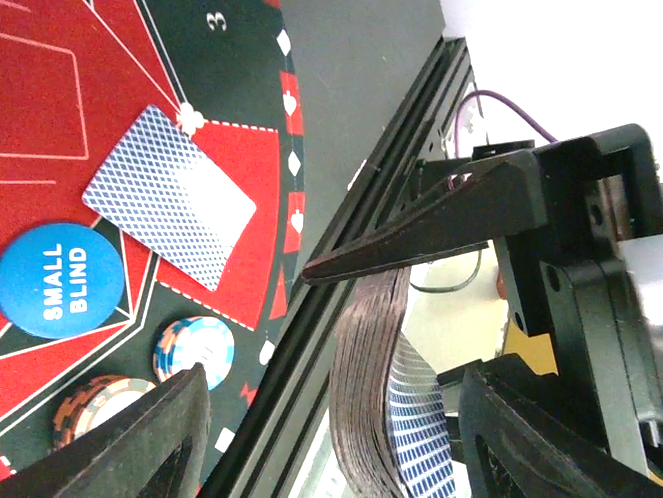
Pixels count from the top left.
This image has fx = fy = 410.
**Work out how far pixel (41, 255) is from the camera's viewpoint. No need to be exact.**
162 mm

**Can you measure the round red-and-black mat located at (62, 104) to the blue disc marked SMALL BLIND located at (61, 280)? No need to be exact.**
75 mm

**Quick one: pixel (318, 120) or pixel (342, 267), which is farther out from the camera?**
pixel (318, 120)

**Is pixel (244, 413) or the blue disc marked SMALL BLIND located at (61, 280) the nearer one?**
the blue disc marked SMALL BLIND located at (61, 280)

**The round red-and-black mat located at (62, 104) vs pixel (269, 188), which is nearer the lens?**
the round red-and-black mat located at (62, 104)

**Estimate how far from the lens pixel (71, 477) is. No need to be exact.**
51 mm

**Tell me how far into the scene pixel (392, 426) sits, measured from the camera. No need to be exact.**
90 mm

